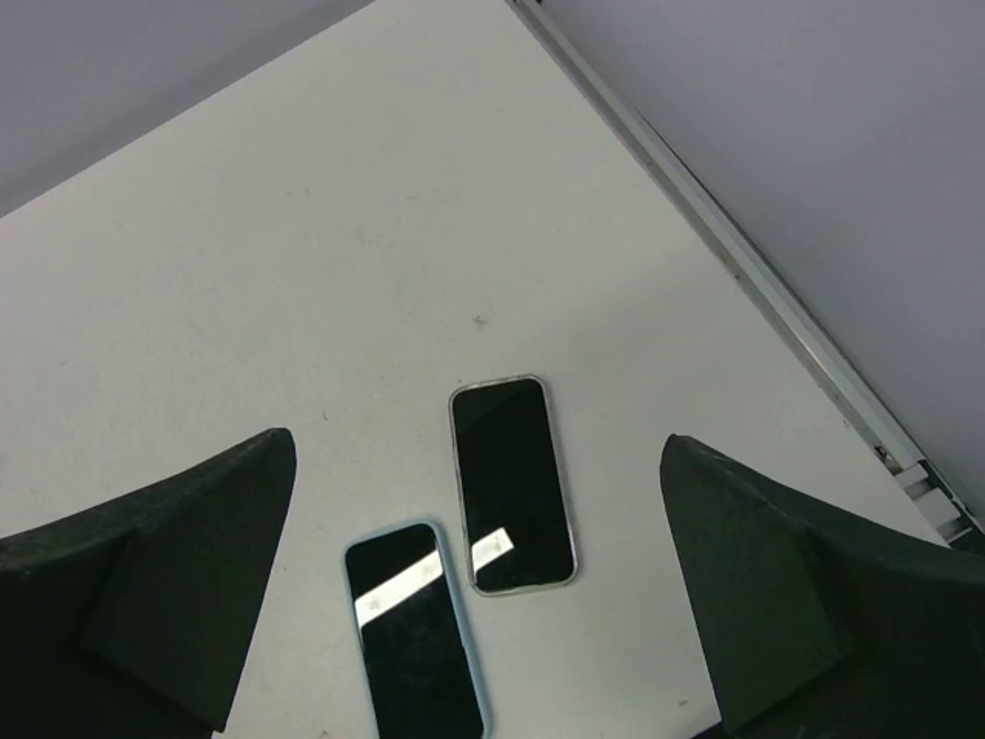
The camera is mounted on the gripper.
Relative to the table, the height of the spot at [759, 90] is 4 in.
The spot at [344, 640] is 0 in above the table.
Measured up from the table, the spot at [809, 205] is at 2 in.
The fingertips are 12 in off the table.
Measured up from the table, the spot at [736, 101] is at 3 in.
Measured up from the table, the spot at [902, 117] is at 6 in.
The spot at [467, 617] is 0 in above the table.
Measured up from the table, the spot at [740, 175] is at 1 in.
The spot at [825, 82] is 5 in above the table.
